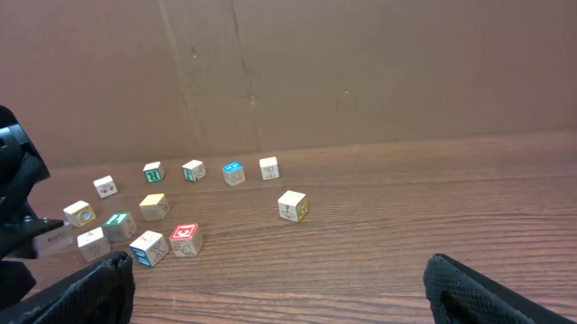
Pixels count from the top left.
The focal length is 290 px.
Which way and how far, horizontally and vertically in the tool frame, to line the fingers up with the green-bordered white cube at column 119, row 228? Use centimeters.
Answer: left: 24.1 centimeters, down: 19.1 centimeters
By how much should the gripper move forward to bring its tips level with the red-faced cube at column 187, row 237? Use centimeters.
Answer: 22.0 centimeters
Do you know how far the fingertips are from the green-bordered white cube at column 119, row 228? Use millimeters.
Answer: 407 millimeters
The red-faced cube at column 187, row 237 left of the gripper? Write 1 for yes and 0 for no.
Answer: 1
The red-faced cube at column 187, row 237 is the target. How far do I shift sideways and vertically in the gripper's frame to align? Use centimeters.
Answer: left: 12.5 centimeters, down: 16.8 centimeters
